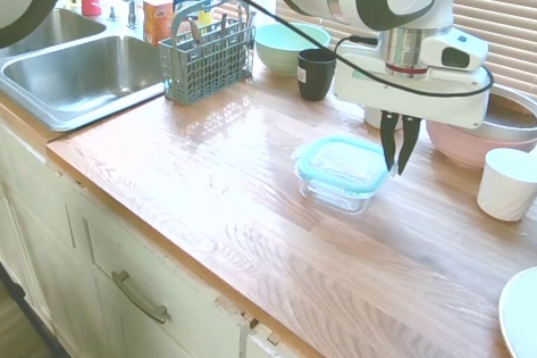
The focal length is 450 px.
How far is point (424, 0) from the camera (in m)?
0.475
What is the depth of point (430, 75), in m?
0.555
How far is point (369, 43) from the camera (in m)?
0.604
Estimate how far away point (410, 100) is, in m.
0.585
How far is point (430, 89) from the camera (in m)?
0.565
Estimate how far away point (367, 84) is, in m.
0.614
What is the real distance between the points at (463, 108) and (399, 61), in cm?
9.7
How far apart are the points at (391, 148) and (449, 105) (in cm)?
10.7
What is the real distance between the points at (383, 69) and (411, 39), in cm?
6.9
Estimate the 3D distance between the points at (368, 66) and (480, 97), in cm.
14.0
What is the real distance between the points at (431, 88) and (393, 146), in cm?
10.5
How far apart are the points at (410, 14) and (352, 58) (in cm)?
14.5
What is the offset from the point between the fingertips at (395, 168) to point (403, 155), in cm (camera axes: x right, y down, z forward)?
0.1, -2.2, -2.7
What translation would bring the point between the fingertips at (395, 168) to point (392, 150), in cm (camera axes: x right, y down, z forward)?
-1.2, -2.8, -1.9
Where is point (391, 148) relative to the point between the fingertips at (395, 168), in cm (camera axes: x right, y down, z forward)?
-1.4, -3.1, -1.9
